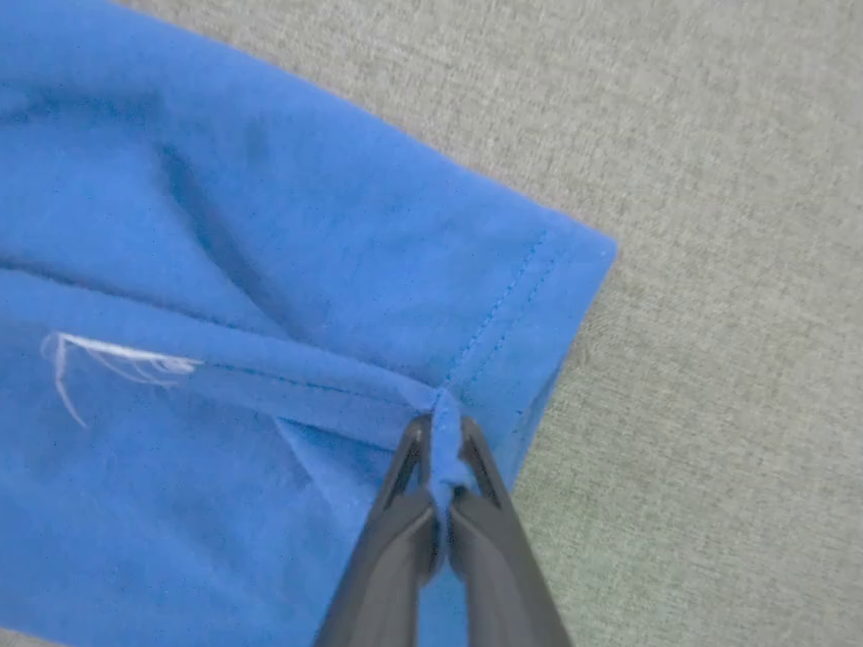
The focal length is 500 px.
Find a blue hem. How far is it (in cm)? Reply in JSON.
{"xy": [506, 307], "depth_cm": 11.7}
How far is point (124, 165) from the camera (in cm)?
11.0
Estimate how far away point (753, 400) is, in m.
0.132
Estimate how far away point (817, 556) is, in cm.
13.7
